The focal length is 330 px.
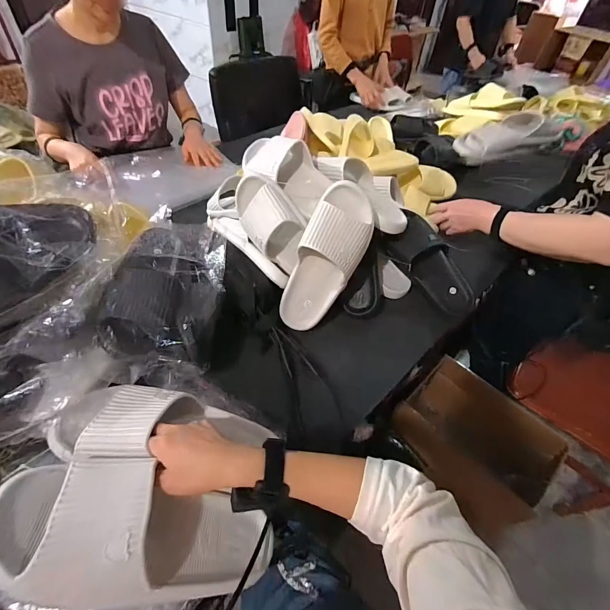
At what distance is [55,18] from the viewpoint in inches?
31.98

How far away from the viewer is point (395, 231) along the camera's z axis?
0.647m

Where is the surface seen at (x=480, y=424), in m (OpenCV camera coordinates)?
(0.611, 0.417, 1.184)

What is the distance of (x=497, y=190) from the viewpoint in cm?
110.5

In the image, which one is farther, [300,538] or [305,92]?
[305,92]

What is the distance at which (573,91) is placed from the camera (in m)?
1.647

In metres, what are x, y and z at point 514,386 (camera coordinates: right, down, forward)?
(0.625, 0.242, 1.012)

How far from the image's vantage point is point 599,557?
118.7 centimetres

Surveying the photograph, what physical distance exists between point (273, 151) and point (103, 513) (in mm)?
603

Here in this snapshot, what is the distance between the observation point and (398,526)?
333mm

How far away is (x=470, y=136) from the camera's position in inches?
35.80

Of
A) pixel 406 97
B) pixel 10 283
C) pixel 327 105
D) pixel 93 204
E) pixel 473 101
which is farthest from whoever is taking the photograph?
pixel 327 105

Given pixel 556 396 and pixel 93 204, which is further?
pixel 556 396

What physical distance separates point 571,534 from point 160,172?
172.8 cm

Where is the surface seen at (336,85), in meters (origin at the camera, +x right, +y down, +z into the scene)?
(0.156, -1.087, 1.610)

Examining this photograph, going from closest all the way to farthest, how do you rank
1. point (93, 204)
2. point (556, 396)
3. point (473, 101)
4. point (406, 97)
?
point (93, 204) → point (556, 396) → point (473, 101) → point (406, 97)

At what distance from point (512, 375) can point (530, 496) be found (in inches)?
15.22

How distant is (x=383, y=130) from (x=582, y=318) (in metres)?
0.777

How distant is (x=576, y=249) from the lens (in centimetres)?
58.1

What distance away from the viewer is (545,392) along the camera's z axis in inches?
37.80

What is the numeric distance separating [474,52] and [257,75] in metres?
1.577

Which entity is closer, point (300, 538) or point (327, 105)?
point (300, 538)

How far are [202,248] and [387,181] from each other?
19.35 inches
